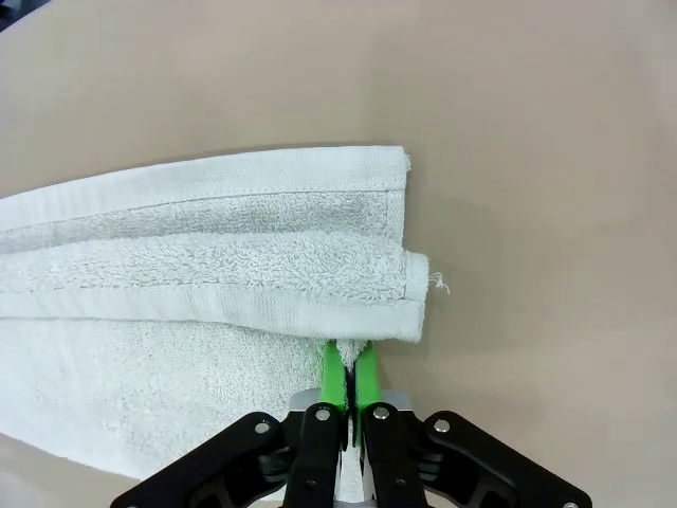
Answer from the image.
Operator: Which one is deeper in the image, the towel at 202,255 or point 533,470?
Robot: The towel at 202,255.
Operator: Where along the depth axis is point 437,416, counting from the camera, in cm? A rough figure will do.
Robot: About 10 cm.
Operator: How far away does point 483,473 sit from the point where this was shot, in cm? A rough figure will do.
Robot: About 8 cm.
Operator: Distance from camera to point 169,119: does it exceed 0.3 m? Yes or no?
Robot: No.
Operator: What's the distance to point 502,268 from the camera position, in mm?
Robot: About 143 mm.
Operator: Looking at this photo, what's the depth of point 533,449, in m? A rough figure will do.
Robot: About 0.16 m.
